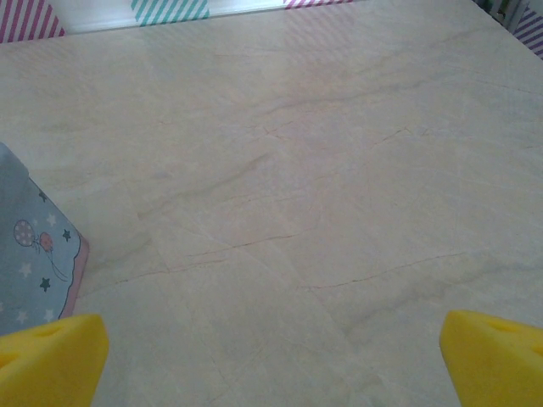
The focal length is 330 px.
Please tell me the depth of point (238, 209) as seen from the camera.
Estimated at 20.5 centimetres.
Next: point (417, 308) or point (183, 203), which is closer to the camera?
Point (417, 308) is in front.
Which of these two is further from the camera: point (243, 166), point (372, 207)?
That's point (243, 166).
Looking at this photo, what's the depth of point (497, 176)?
Roughly 20.4 centimetres.
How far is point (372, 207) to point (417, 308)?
Approximately 6.3 centimetres.
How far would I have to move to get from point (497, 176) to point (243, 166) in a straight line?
Roughly 16.1 centimetres.
